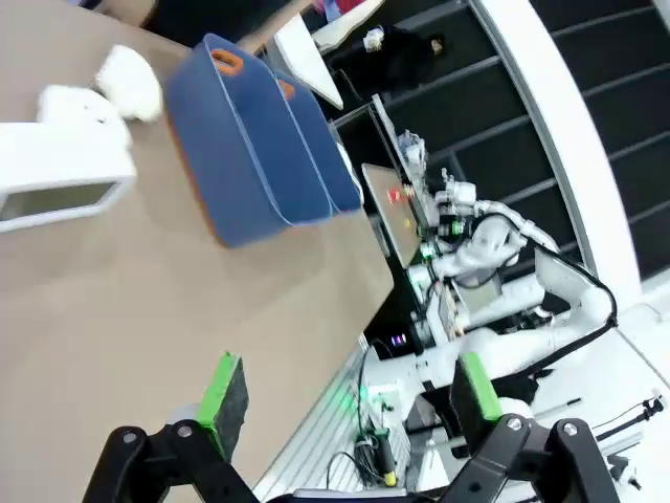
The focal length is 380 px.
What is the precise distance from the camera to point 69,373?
0.740 ft

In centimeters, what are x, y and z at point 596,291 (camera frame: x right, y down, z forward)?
(65.2, 8.6, 78.8)

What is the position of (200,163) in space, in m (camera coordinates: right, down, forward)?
(-0.163, -0.113, 0.433)

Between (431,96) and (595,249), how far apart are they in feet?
8.78

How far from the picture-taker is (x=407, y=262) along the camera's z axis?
2.12 meters

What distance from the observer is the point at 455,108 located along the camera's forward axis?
4230 millimetres

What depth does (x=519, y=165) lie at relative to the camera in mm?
4050

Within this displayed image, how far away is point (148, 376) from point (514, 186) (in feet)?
15.03

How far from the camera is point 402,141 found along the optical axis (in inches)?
177.68

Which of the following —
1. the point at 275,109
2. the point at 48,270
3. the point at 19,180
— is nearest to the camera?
the point at 19,180

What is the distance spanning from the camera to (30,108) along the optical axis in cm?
24.8

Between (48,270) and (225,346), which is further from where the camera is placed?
(225,346)

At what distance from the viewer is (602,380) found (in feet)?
9.24

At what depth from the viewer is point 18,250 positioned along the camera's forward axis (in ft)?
0.70

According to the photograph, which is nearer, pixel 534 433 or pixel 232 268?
pixel 534 433

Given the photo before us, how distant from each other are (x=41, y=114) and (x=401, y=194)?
2622 millimetres

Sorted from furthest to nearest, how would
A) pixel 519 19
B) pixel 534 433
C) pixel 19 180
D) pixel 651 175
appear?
1. pixel 519 19
2. pixel 651 175
3. pixel 19 180
4. pixel 534 433

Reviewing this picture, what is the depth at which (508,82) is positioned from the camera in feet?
12.74

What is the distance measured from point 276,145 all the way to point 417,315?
166.5 centimetres

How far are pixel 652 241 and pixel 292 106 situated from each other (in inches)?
175.34

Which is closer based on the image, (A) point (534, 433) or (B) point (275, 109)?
(A) point (534, 433)

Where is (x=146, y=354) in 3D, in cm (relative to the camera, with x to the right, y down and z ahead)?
(-16.7, 8.6, 30.0)

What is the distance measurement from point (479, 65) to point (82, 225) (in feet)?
15.64
